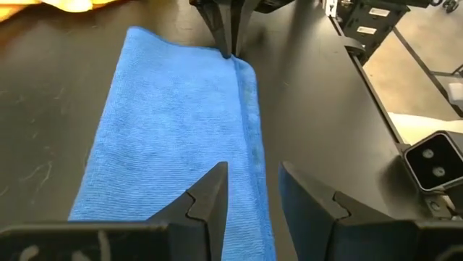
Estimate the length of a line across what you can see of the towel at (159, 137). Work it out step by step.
Actual size: about 14.9 cm
Edges: (100, 122), (264, 165)
Apparent size = sqrt((264 - 100)^2 + (165 - 122)^2) = 170 px
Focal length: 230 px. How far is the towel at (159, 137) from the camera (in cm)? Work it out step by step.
Distance from the camera = focal length * actual size / apparent size = 230 * 14.9 / 170 = 20.2 cm
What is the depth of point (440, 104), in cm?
164.9
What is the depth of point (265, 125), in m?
0.234
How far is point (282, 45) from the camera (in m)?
0.326
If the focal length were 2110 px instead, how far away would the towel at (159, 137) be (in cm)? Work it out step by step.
Distance from the camera = focal length * actual size / apparent size = 2110 * 14.9 / 170 = 184.9 cm
